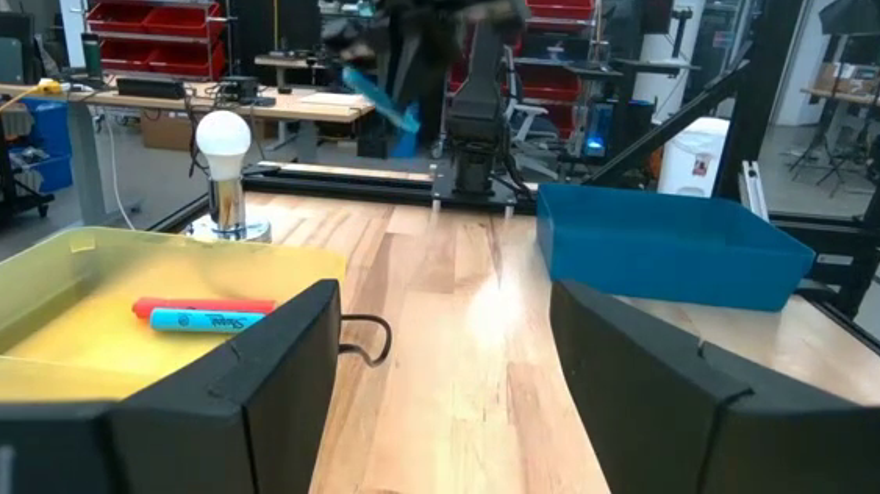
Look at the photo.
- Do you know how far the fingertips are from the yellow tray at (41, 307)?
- It measures 0.444 meters.
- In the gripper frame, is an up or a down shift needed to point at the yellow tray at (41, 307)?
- The gripper should go down.
